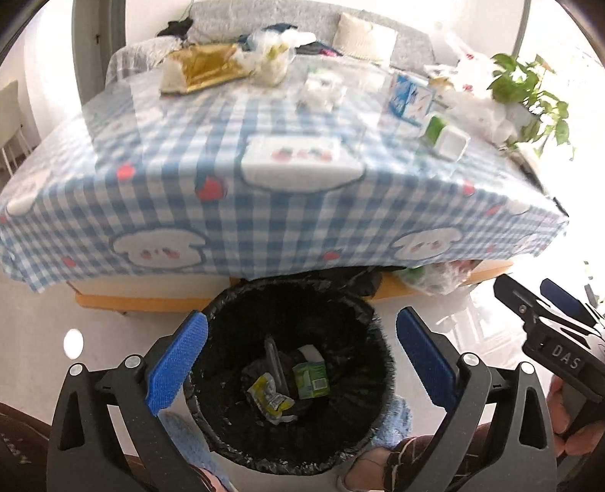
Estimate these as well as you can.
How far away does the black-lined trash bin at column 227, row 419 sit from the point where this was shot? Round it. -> 0.26 m.
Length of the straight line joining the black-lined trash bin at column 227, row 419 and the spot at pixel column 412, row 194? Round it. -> 0.37 m or so.
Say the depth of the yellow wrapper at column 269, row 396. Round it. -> Close to 0.41 m.
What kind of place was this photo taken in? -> It looks like a bright room in a home, with a covered table and a pale, shiny floor.
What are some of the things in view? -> Table, trash bin, potted plant, cushion, plastic bags, small cartons, gripper jaws
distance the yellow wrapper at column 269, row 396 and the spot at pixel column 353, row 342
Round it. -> It comes to 0.22 m.
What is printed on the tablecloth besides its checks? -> It has white cartoon faces with pink cheeks and small red hearts.
